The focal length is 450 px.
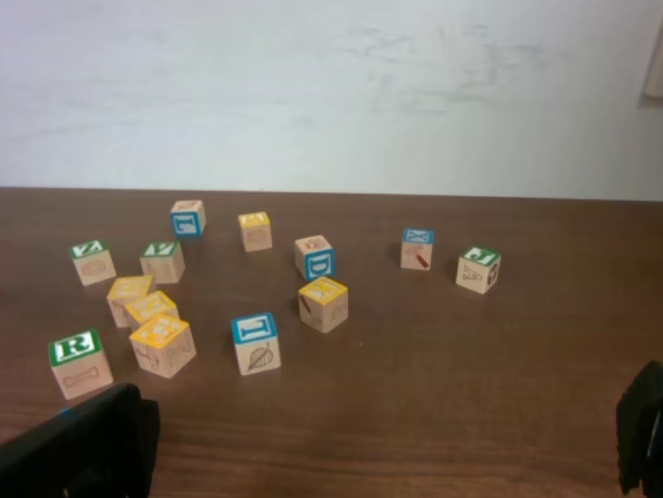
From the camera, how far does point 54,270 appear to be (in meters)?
0.47

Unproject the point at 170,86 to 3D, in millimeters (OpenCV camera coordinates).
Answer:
(-203, -206, 582)

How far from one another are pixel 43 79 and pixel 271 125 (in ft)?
0.96

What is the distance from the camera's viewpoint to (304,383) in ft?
1.08

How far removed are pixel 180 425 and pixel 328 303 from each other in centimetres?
13.5

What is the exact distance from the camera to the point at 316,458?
275 mm

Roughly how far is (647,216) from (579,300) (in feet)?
0.82

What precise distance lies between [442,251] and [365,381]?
209mm

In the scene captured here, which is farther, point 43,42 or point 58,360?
point 43,42

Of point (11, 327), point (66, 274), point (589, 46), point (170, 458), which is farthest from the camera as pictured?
point (589, 46)

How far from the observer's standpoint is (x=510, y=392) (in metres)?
0.31

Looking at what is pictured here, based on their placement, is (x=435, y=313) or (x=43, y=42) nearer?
(x=435, y=313)

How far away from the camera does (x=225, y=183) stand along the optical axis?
64.3 cm

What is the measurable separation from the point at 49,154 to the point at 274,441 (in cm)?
56.4

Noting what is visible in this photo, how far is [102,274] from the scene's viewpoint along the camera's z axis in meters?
0.45

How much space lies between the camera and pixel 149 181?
0.65 meters

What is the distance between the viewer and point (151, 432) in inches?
3.79

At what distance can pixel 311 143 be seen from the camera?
1.975 ft

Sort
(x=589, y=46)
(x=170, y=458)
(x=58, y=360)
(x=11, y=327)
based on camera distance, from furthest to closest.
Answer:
1. (x=589, y=46)
2. (x=11, y=327)
3. (x=58, y=360)
4. (x=170, y=458)

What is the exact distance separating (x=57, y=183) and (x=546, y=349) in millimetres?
672

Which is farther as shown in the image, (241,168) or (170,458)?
(241,168)

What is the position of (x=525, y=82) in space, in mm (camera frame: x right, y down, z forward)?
(240, -206, 534)

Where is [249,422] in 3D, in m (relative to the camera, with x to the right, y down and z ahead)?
(-0.054, 0.115, 0.301)
